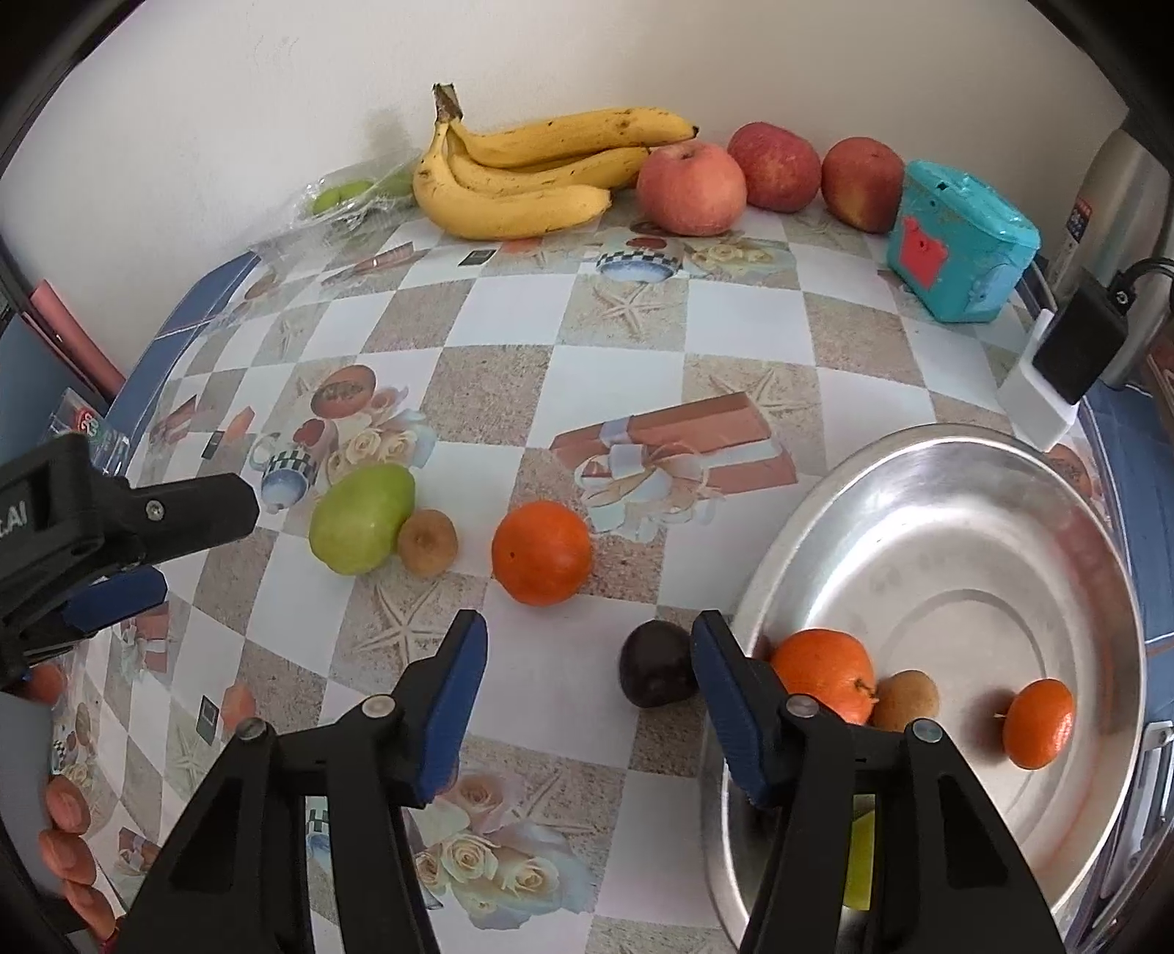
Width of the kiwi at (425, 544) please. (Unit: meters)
About 0.025 m.
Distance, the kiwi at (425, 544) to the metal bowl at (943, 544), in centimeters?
About 21.5 cm.
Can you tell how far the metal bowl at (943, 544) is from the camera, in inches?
About 5.8 in.
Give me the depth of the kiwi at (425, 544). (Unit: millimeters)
About 166 mm.
